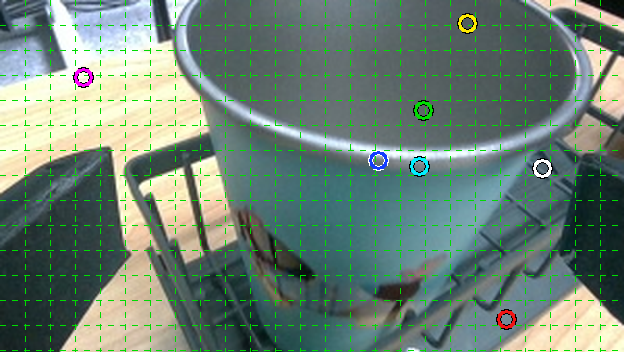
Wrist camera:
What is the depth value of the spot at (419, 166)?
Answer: Approximately 7 cm
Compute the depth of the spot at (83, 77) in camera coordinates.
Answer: Approximately 35 cm
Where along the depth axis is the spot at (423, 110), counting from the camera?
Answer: Approximately 14 cm
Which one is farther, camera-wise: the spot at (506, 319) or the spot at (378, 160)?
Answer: The spot at (506, 319)
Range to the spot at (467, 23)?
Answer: Approximately 12 cm
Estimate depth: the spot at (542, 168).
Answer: Approximately 25 cm
